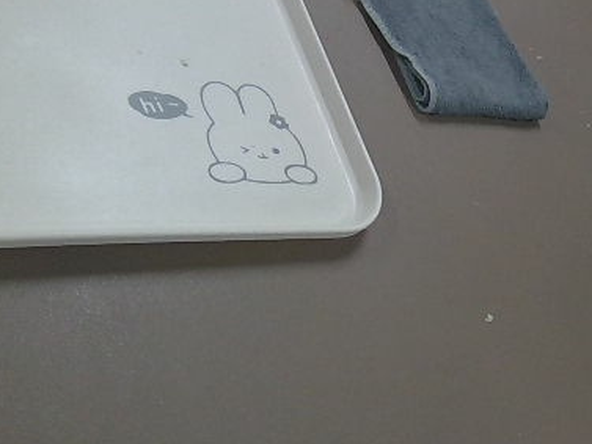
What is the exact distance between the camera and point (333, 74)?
412 mm

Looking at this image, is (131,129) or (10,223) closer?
(10,223)

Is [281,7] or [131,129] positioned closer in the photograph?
[131,129]

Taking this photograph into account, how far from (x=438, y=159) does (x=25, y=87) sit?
0.229 meters

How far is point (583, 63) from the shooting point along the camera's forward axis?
0.608 m

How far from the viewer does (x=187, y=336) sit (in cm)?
29.3

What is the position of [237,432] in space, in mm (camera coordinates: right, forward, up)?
(-22, 279, -81)

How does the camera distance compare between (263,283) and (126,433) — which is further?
(263,283)

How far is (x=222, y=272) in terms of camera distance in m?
0.318

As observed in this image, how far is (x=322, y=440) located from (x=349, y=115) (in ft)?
0.599

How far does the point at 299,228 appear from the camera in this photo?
0.340 m

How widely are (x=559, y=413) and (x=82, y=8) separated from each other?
31.1 cm

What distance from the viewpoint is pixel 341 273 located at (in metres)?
0.349

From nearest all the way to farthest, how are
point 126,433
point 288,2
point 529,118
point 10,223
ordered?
point 126,433 < point 10,223 < point 288,2 < point 529,118

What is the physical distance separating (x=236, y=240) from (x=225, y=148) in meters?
0.051

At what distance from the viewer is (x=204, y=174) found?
342 millimetres

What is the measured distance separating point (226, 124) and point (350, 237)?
8.2 centimetres

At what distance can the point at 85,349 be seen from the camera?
271 mm

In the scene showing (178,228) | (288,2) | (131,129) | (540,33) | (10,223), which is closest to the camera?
(10,223)

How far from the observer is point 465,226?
413 millimetres

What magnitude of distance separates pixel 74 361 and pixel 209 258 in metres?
0.075

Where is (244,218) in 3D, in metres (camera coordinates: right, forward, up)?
(-0.023, 0.338, 0.001)

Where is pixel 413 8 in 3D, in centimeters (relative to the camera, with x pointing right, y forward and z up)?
(8.0, 50.3, 14.5)
